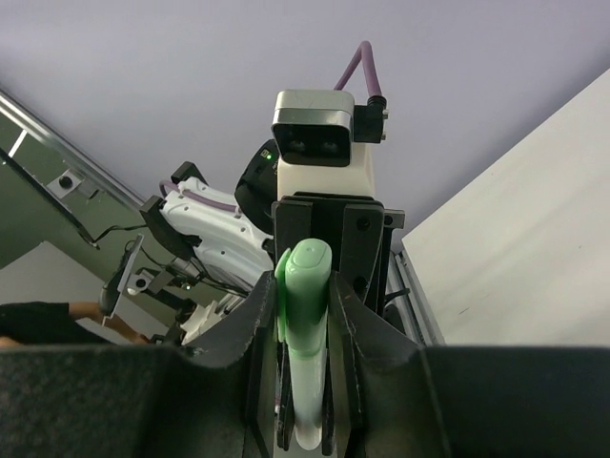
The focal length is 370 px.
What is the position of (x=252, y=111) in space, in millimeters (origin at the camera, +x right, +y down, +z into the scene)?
(-102, -220, 674)

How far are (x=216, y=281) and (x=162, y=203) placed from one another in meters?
0.35

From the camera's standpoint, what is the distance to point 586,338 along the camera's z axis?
0.36m

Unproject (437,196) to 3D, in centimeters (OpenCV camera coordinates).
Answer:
(26.5, -7.6, 76.9)

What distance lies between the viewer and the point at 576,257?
0.43 metres

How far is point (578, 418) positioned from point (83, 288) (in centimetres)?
213.1

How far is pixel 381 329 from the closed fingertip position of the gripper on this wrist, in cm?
6.4

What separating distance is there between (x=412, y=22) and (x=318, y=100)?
55.2 centimetres

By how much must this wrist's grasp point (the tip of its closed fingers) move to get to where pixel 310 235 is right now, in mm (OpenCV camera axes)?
(3, -18, 60)

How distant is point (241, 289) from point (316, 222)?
61.8 cm

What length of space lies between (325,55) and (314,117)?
1.716 feet

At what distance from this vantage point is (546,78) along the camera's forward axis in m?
0.67

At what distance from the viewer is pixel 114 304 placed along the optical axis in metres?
0.67

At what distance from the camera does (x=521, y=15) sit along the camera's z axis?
0.62 m

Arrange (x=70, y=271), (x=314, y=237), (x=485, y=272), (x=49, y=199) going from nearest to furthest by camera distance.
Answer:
1. (x=314, y=237)
2. (x=485, y=272)
3. (x=49, y=199)
4. (x=70, y=271)

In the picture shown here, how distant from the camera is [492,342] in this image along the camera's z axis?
0.44 metres

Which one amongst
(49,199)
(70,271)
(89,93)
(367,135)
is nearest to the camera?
(367,135)

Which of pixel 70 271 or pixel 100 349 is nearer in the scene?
pixel 100 349

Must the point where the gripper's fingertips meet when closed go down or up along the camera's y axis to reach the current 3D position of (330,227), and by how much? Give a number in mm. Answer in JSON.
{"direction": "up", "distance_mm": 23}

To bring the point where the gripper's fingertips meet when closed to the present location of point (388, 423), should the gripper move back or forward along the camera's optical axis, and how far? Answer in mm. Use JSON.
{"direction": "back", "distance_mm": 111}

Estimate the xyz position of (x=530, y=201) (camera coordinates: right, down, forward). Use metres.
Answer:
(0.329, -0.046, 0.550)

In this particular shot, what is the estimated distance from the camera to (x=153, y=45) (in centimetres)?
61.5

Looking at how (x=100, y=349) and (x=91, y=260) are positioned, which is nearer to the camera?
(x=100, y=349)

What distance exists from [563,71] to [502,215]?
1.049ft

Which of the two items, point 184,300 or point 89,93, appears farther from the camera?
point 184,300

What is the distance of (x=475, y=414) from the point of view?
3.1cm

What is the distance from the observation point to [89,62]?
0.62 meters
